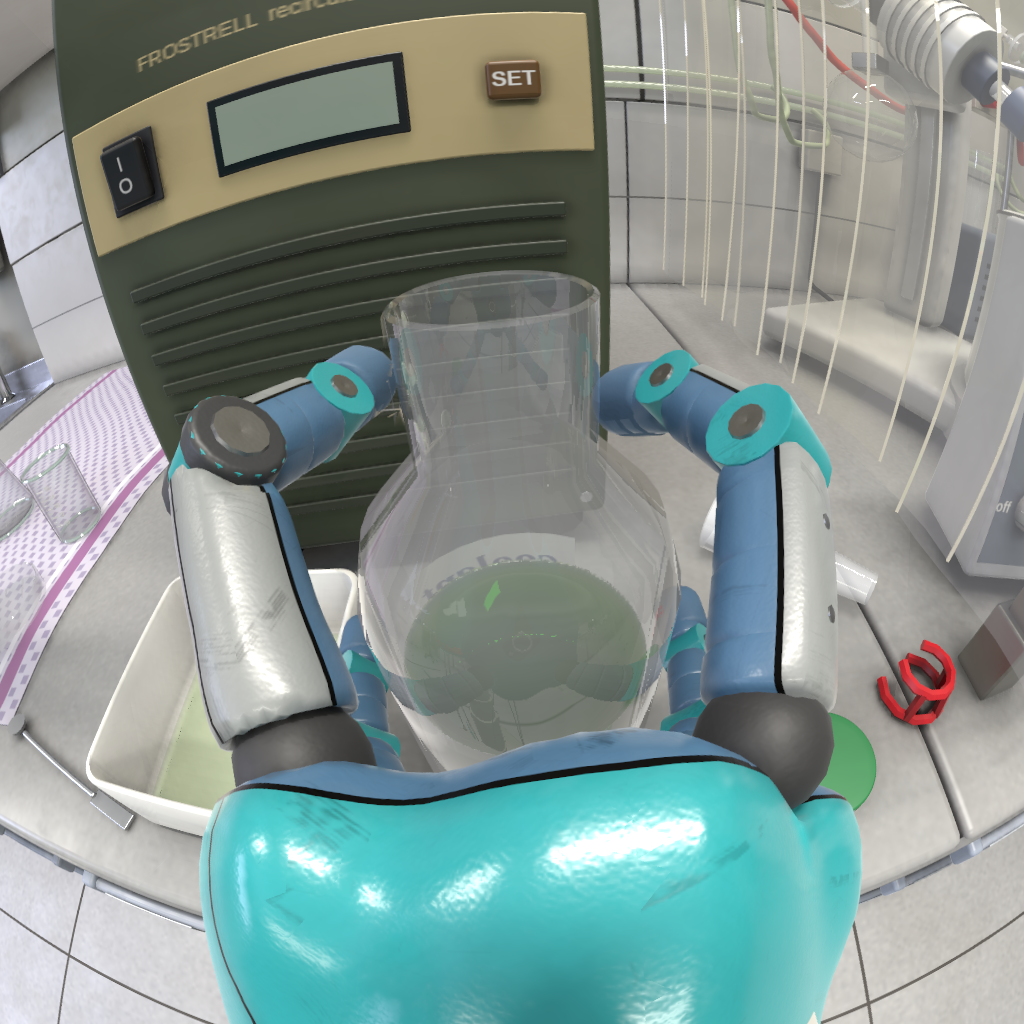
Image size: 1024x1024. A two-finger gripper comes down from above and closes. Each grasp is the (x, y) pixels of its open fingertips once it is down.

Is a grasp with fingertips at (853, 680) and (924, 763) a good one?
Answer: No

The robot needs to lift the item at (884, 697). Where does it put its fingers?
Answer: [[882, 655], [953, 728]]

